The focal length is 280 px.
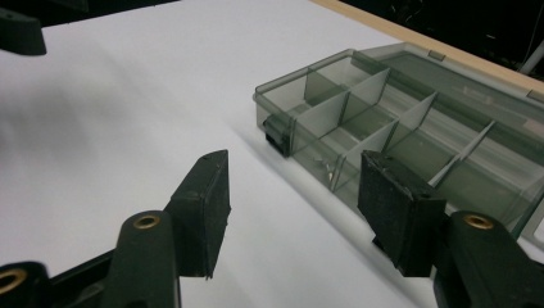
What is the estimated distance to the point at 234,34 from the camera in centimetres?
39.5

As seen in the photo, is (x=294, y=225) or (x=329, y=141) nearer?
(x=294, y=225)

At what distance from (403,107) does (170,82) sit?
248 mm

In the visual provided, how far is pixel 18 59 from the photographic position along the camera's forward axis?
0.327 m

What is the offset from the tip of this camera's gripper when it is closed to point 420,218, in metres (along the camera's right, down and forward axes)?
(0.028, 0.008, -0.043)

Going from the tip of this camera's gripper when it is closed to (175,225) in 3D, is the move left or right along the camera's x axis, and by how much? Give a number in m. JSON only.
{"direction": "left", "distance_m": 0.034}

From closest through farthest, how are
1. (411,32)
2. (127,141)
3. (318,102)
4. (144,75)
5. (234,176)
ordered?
(234,176) → (127,141) → (318,102) → (144,75) → (411,32)

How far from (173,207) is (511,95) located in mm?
373

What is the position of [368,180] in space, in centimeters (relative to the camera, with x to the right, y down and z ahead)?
(3.2, 0.9, 9.2)

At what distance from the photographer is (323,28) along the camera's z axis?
1.368ft

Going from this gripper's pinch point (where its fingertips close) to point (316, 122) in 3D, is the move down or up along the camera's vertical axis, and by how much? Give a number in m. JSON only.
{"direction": "up", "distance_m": 0.035}

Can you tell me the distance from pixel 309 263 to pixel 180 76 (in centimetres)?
24.8

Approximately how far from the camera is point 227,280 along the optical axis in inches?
6.62

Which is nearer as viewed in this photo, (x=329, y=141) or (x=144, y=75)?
(x=329, y=141)

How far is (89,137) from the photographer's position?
24.6 centimetres

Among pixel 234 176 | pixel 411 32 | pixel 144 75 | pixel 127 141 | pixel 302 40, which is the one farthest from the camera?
pixel 411 32

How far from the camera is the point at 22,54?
0.165 meters

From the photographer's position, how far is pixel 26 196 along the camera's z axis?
20.2 centimetres

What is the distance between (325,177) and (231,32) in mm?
284

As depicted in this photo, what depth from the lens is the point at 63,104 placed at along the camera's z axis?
0.275m

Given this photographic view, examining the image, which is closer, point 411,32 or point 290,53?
point 290,53

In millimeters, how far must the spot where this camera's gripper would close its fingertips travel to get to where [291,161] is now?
124

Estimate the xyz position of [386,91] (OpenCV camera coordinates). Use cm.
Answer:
(11.7, -6.4, 28.1)

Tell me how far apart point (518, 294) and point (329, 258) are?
0.140 metres

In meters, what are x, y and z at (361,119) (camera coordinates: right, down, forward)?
(0.078, -0.030, 0.240)

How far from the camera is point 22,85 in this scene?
11.57 inches

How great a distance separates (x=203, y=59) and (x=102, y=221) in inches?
8.92
